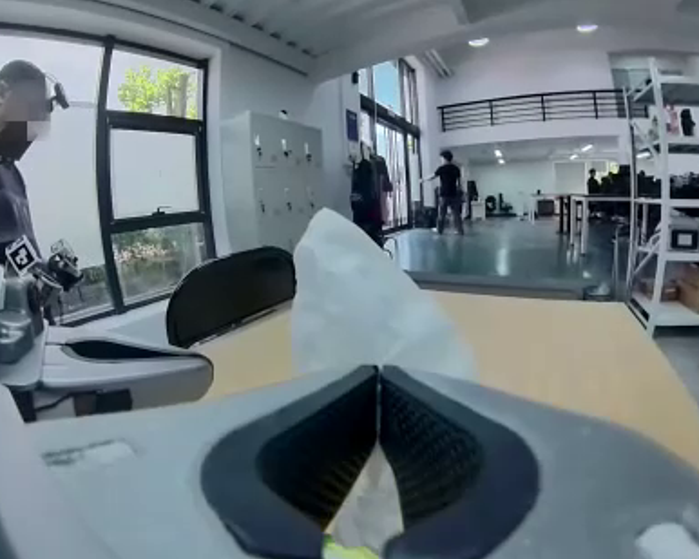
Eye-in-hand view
Depth to point (305, 42), please. Give it in m. about 2.1 m
Guess how far point (239, 357) is from the lens. Give it in m. about 0.6 m
Between point (473, 35) and point (305, 42), how far is it in m? about 1.7 m
Find the real distance, not the image one, between point (448, 6) and point (239, 357). Give it in m. about 2.8 m
Does the gap between the lens and point (448, 6) exceed 0.69 m? Yes or no? yes
the depth at point (352, 113) in m? about 3.4 m
Compared with point (473, 35), is point (270, 71) farther from the camera? Yes or no? yes
